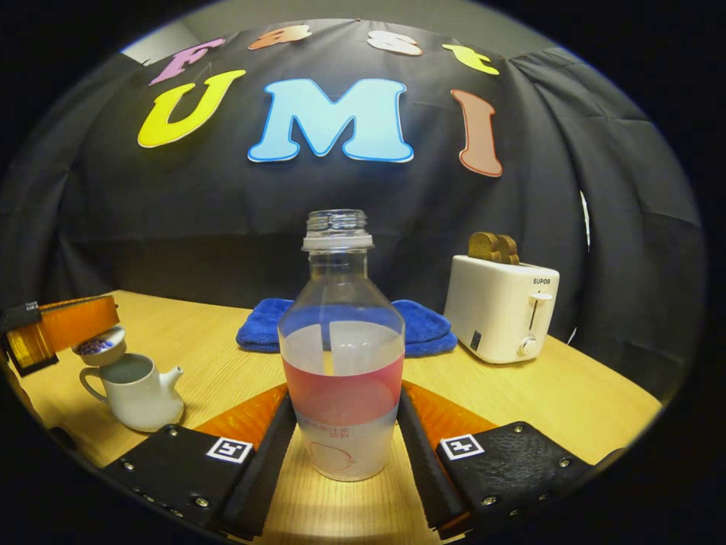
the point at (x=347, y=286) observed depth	100 mm.
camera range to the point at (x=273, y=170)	428 mm.
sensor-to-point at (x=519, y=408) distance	191 mm.
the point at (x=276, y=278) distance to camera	477 mm.
